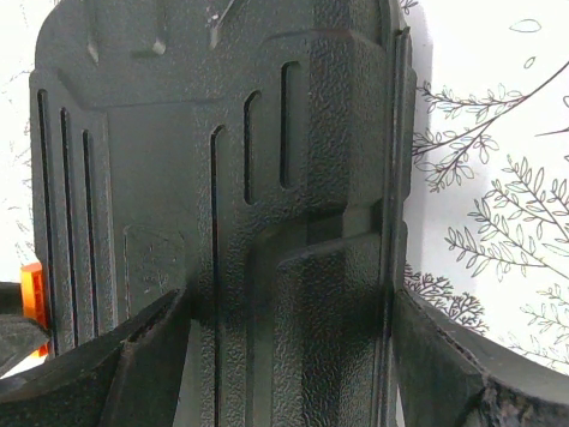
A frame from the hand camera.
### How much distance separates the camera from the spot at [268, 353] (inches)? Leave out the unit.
5.0

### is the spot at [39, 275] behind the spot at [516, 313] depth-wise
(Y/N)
Y.

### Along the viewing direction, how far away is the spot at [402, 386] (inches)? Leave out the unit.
5.0

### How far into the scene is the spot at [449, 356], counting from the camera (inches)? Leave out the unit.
3.5

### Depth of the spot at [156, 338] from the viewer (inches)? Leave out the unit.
4.3

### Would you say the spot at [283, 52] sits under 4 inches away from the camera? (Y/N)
N.

